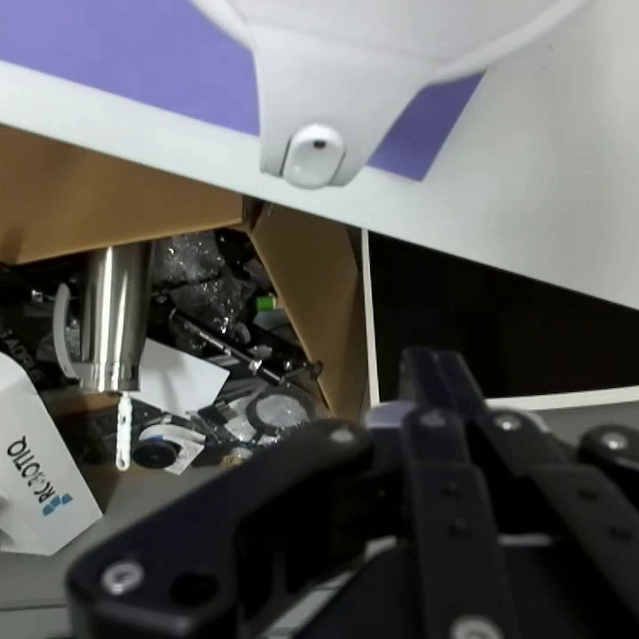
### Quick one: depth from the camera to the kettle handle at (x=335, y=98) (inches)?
It's 7.0 in away.

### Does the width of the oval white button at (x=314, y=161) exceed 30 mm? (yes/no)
No

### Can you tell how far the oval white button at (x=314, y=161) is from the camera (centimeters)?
About 20.1 cm from the camera.

